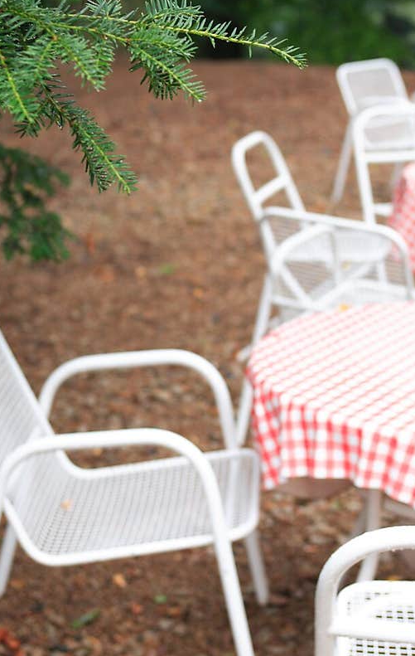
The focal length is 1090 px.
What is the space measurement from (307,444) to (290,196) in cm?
260

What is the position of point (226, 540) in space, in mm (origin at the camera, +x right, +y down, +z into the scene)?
(49, 542, 2823)

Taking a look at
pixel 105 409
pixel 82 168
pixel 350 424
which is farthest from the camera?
pixel 82 168

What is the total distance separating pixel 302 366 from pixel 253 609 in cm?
101

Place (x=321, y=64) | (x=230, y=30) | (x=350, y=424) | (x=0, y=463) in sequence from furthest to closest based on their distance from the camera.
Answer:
(x=321, y=64) → (x=0, y=463) → (x=350, y=424) → (x=230, y=30)

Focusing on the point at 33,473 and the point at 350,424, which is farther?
the point at 33,473

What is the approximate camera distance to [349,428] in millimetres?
2580

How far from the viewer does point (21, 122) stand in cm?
156

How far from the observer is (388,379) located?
2848 mm

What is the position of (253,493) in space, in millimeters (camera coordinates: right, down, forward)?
(131, 467, 3125)

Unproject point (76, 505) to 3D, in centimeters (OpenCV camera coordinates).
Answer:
(-38, 52, 323)

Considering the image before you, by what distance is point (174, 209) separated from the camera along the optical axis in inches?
301

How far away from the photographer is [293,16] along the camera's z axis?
1679 centimetres

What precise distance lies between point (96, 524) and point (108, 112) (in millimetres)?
6977

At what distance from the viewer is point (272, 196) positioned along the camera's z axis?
8.22 m

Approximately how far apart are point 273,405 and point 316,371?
18cm

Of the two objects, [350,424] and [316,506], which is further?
[316,506]

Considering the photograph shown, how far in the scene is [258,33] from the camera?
175 cm

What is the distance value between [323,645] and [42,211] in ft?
6.89

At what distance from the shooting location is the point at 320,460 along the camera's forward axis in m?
2.64

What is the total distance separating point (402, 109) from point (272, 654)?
3.66m

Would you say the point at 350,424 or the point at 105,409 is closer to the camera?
the point at 350,424

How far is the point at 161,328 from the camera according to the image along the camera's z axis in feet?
19.1
